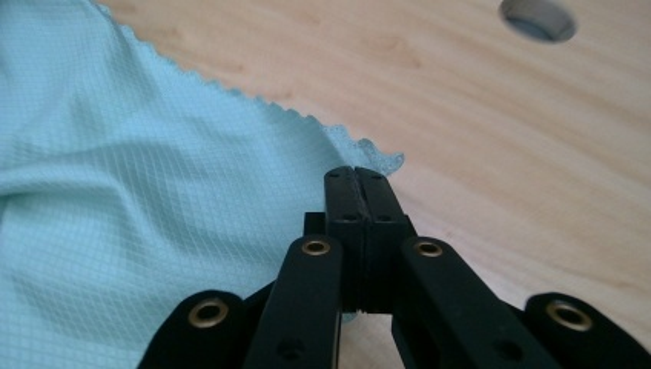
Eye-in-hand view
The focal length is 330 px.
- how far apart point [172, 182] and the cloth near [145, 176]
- 0.4 inches
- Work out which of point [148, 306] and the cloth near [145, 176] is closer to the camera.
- point [148, 306]
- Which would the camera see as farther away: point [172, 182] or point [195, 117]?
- point [195, 117]
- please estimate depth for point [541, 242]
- 5.7 inches
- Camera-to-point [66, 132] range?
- 5.6 inches
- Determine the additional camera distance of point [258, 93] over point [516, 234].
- 1.2 inches
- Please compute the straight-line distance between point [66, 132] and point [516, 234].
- 7.8 inches
